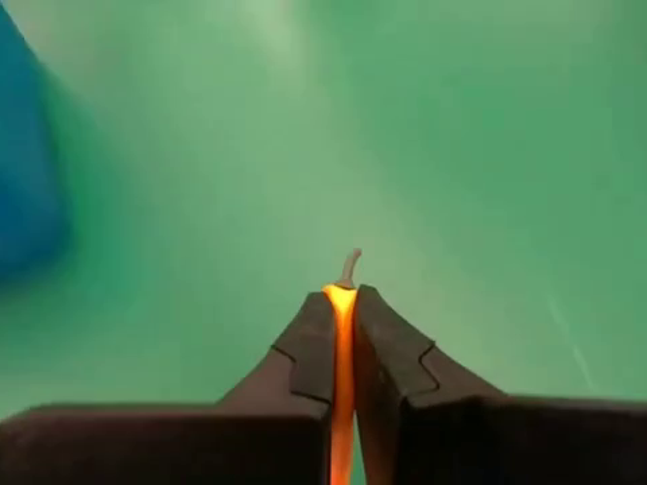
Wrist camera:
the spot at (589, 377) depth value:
0.169 m
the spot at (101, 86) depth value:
0.252 m
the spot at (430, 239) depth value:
0.196 m
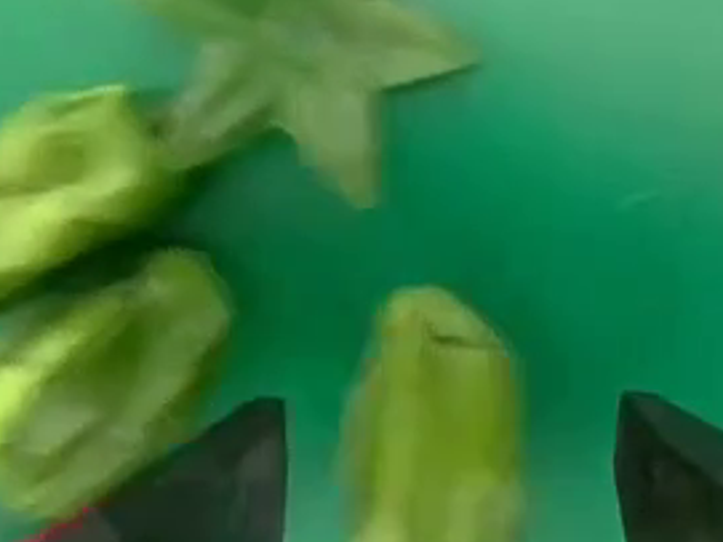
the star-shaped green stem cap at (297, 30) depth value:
0.119 m
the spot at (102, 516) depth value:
0.071 m
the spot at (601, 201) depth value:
0.120 m
